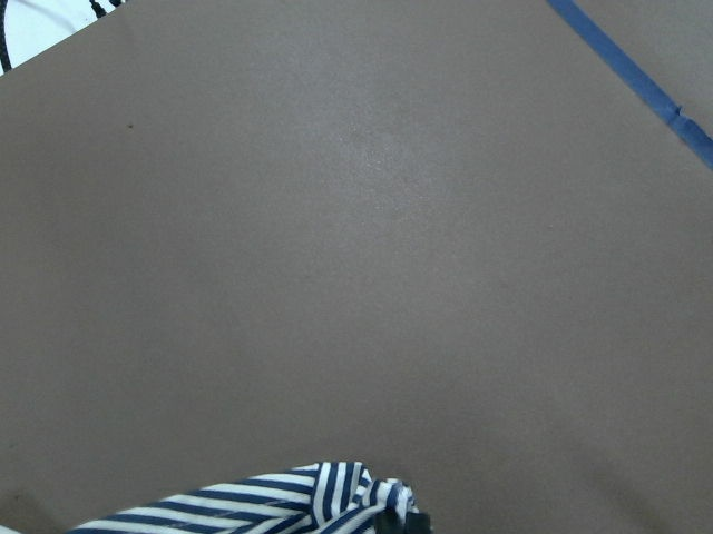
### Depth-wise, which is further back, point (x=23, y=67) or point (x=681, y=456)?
point (x=23, y=67)

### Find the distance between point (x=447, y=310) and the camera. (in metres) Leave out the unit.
0.216

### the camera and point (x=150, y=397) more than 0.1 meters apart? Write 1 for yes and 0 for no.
1

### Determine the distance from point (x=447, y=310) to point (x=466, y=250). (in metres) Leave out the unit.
0.028

